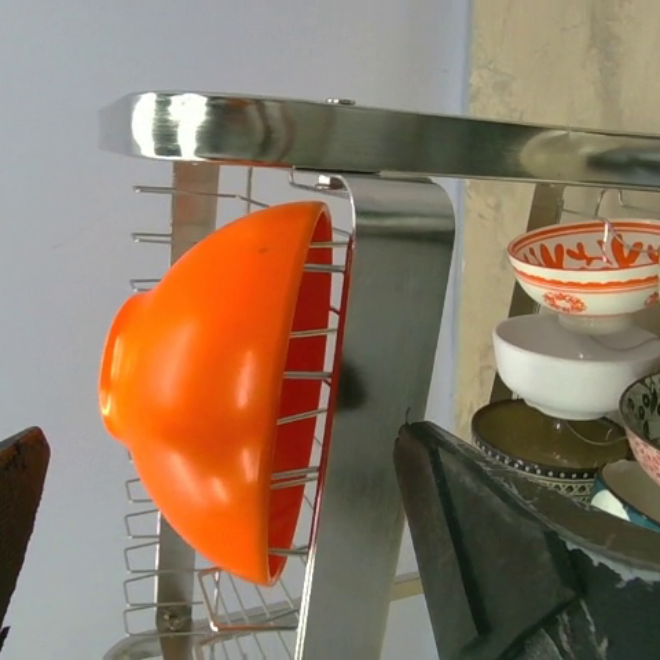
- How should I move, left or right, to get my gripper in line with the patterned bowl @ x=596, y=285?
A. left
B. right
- B
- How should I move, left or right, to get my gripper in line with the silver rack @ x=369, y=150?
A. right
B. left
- A
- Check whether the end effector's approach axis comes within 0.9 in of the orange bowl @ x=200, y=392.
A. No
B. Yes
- B
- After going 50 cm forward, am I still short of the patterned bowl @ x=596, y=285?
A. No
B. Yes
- A
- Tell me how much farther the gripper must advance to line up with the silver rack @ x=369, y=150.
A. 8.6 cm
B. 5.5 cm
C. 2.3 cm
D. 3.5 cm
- A
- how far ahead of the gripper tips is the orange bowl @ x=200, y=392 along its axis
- 0.7 cm
